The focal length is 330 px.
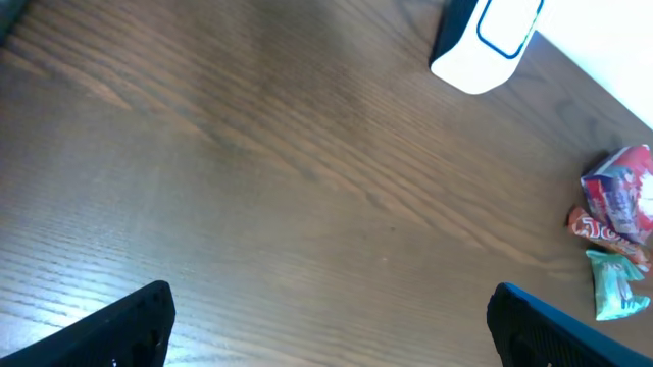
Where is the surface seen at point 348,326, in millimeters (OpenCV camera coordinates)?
(21, 155, 359)

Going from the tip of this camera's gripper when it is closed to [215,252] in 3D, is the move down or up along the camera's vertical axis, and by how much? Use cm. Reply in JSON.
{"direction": "down", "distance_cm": 2.8}

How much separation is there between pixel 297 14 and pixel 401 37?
0.427ft

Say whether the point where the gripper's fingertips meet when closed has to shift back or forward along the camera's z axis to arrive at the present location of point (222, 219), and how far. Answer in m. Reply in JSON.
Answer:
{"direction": "forward", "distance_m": 0.210}

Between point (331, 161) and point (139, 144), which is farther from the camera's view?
point (331, 161)

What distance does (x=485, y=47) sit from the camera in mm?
360

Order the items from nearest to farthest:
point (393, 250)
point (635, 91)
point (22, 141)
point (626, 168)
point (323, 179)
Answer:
point (22, 141) < point (323, 179) < point (393, 250) < point (626, 168) < point (635, 91)

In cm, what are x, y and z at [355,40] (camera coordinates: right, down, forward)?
(2.9, -15.9, 36.5)

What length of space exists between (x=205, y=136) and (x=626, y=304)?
0.660 m

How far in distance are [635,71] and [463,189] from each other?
36.4 cm

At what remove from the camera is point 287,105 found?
0.331 meters

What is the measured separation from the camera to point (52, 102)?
0.252m

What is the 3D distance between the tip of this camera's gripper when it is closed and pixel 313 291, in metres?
0.259

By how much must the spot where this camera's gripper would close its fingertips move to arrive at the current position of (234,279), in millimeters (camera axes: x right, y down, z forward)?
(-88, 55, 213)

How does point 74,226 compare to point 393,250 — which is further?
point 393,250

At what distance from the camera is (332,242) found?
35.1 centimetres

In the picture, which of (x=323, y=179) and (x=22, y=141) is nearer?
(x=22, y=141)

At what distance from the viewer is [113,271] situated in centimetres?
26.7

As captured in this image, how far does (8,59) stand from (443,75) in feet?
1.360

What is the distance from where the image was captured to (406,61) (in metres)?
0.394

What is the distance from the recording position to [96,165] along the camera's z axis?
264 millimetres

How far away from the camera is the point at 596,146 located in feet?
1.837

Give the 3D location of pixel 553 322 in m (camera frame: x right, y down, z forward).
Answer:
(0.048, 0.029, 0.070)

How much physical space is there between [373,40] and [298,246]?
24.3 cm

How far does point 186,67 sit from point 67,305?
0.706 ft

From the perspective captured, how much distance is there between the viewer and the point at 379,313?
37.6 cm

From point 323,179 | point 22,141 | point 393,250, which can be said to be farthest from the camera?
point 393,250
